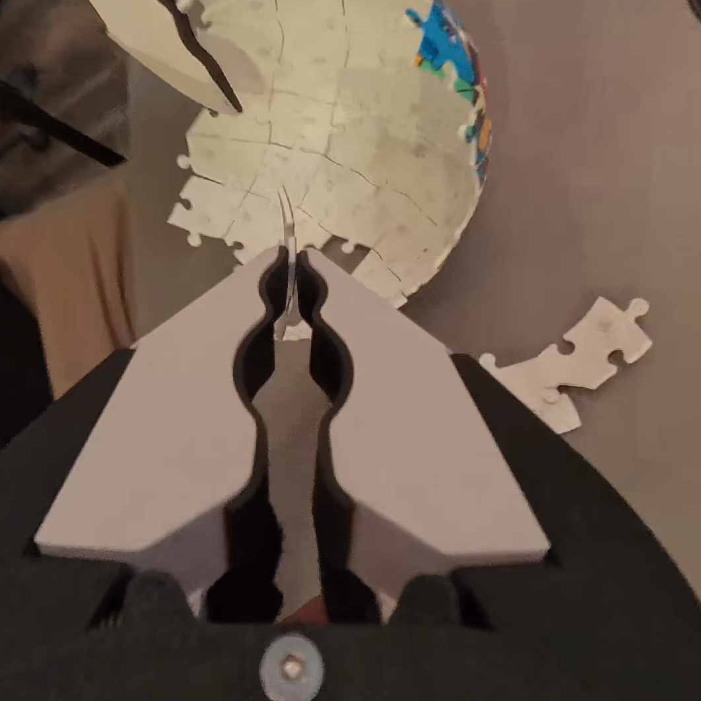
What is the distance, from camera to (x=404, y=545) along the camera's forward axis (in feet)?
0.226

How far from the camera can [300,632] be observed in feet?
0.181

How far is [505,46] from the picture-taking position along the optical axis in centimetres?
23.1

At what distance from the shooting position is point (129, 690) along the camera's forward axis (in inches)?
1.93

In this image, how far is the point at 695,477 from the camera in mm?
183

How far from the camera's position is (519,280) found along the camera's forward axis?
214mm
